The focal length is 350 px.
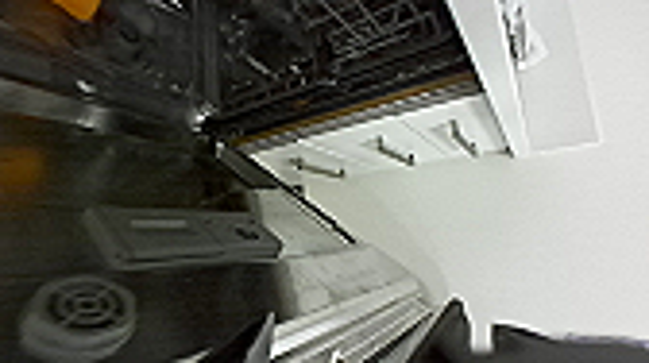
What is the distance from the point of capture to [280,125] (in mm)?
855

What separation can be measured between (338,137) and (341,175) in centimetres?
36.1

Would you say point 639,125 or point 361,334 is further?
point 639,125

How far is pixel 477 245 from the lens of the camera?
107.0 centimetres

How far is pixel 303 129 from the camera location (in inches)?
32.25

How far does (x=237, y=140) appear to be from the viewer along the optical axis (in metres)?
0.89

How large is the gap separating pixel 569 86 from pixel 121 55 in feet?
3.50

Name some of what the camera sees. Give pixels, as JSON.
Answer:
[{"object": "lowered dishwasher door", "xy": [144, 241]}, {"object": "rack", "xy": [330, 40]}]

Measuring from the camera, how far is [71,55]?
64.0 cm

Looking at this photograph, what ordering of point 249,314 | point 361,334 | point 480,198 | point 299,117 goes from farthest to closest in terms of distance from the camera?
1. point 480,198
2. point 299,117
3. point 361,334
4. point 249,314

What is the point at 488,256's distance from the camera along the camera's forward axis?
1052 millimetres

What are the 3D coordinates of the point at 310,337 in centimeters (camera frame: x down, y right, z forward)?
(13.8, -1.2, 30.9)

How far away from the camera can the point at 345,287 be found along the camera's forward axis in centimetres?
40.0

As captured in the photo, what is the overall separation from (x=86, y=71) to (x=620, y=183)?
1.25 metres

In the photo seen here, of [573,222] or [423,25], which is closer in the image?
[423,25]

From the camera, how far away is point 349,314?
1.198 feet

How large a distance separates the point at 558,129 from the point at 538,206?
219mm

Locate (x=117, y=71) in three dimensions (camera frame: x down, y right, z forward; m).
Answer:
(-0.224, -0.419, 0.711)
